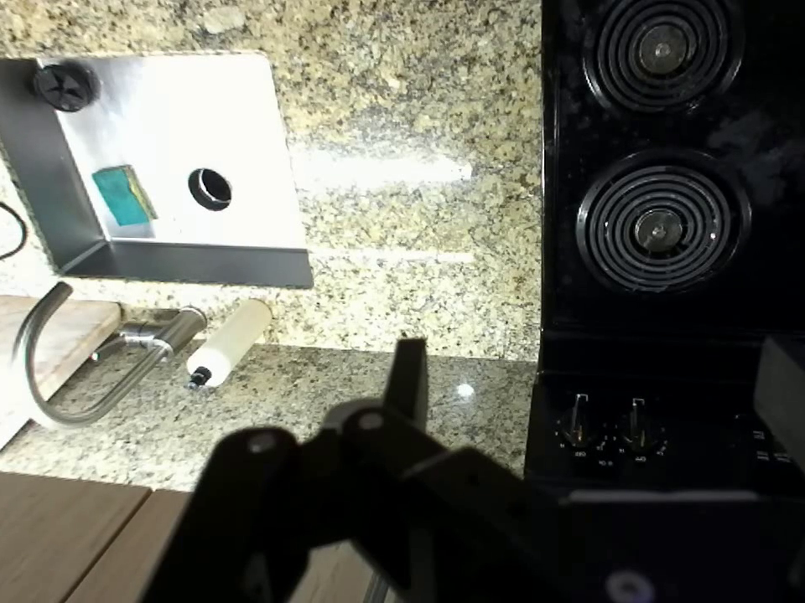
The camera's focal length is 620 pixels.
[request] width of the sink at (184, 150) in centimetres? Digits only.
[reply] 44
